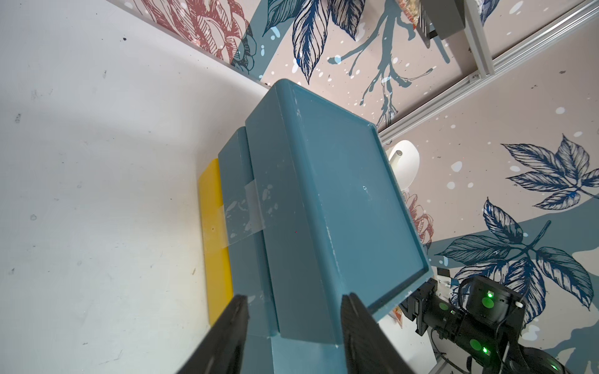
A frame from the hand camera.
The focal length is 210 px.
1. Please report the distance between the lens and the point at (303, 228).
Around 16.1cm.
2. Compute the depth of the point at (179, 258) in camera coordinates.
That's 28.3cm.
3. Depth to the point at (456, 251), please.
It's about 67.8cm away.
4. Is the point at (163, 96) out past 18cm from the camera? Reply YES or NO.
YES
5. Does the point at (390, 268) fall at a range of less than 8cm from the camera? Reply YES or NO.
NO
